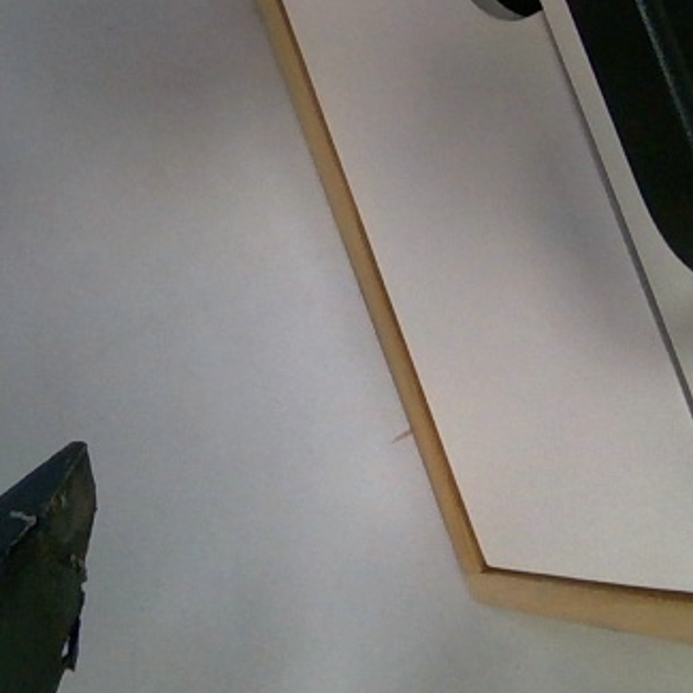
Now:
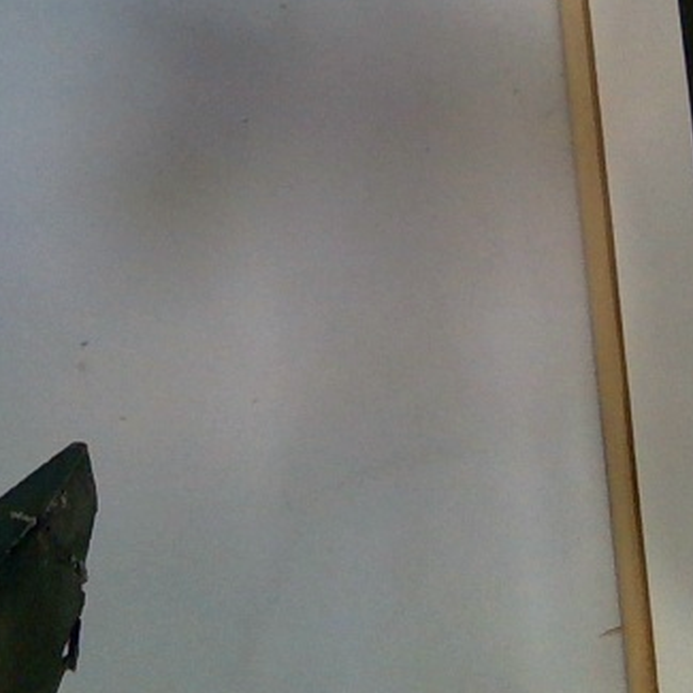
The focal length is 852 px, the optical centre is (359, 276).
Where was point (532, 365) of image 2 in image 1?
[266, 211]
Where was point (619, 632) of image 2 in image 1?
[409, 433]
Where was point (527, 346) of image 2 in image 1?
[257, 194]
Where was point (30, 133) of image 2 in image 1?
out of view
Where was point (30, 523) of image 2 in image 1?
on the gripper
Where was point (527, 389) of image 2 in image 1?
[267, 233]
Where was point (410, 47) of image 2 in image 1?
out of view
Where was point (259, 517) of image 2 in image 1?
[19, 405]
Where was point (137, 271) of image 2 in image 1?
out of view
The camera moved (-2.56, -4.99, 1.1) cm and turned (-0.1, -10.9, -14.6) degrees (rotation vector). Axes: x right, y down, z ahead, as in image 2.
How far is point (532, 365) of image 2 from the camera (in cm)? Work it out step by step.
In image 1: (266, 211)
Lens distortion: small
Corrected for the turn = (266, 211) rotated by (0.1, 10.9, 14.6) degrees = (446, 209)
Shift in y = 209 − 365 = -156 px
Pixels from centre = 209 − 276 = -67 px
Depth = (focal length × move down − pixels from centre × move ahead) ÷ shift = (852 × (-4.99) − (-67) × 1.1) ÷ (-156) = (-4251.48 − (-73.7)) ÷ (-156) = -4177.78 ÷ (-156) = 26.8 cm
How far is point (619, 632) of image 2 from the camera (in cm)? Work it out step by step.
In image 1: (409, 433)
Lens distortion: small
Corrected for the turn = (409, 433) rotated by (0.1, 10.9, 14.6) degrees = (531, 464)
Shift in y = 464 − 632 = -168 px
Pixels from centre = 464 − 276 = 188 px
Depth = (focal length × move down − pixels from centre × move ahead) ÷ shift = (852 × (-4.99) − 188 × 1.1) ÷ (-168) = (-4251.48 − 206.8) ÷ (-168) = -4458.28 ÷ (-168) = 26.5 cm
